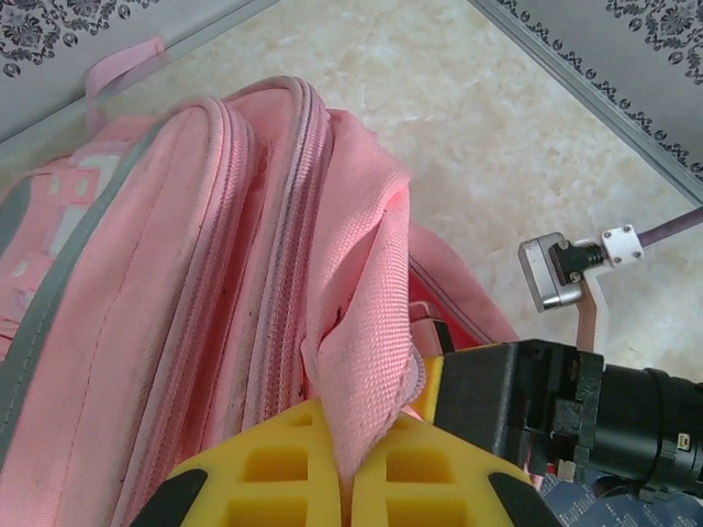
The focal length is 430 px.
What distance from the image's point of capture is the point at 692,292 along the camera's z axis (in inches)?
17.88

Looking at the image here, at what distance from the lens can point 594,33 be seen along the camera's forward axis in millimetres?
542

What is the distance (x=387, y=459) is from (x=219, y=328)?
0.071 m

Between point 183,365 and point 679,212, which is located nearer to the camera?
point 183,365

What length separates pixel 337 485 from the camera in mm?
60

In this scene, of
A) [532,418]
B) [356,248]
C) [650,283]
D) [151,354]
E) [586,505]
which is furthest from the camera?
[650,283]

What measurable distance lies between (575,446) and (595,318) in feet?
0.218

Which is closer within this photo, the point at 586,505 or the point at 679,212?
the point at 586,505

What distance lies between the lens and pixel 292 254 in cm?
11.5

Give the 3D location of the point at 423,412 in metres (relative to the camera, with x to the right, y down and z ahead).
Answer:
(0.041, 0.080, 0.231)

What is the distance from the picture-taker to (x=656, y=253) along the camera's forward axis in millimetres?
464

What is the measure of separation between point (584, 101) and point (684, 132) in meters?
0.134

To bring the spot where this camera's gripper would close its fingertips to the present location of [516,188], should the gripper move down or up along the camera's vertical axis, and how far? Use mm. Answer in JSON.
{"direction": "up", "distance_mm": 117}

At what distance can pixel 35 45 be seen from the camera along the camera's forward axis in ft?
1.327

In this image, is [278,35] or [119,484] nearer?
[119,484]

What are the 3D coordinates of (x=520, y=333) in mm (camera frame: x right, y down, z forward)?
(169, 68, 419)

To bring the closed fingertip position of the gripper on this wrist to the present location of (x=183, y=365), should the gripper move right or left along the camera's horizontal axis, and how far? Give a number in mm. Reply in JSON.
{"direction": "left", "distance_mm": 47}

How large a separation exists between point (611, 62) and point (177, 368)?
645 millimetres

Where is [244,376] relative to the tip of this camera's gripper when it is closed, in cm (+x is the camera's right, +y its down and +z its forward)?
(-2.8, -0.6, 1.8)

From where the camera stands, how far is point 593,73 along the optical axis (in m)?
0.572

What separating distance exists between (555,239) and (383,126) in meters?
0.282

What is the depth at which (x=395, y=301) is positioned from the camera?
3.24 inches

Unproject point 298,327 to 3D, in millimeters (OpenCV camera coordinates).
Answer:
(-13, 17, 111)

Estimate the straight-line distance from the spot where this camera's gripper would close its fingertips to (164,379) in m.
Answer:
0.057

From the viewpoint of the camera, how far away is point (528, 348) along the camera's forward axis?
226mm

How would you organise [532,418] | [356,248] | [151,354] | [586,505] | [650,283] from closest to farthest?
[356,248] < [151,354] < [532,418] < [586,505] < [650,283]

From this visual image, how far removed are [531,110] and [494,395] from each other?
40.9 cm
